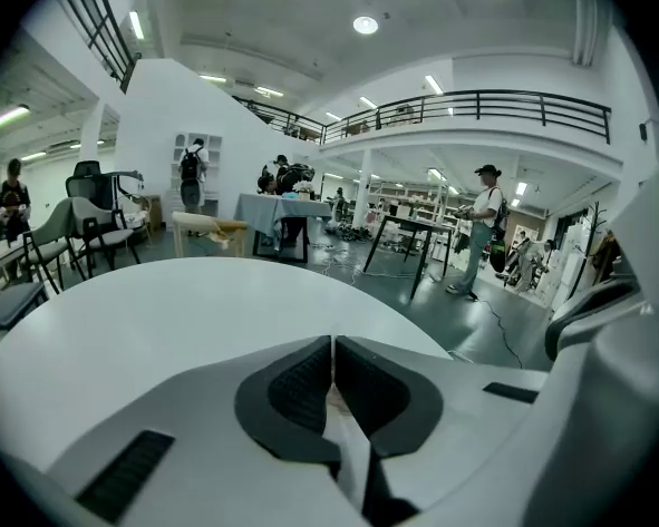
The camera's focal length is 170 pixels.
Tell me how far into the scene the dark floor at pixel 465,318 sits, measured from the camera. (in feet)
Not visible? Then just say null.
4.8 ft

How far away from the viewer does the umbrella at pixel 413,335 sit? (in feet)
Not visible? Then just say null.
null

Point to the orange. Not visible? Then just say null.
null

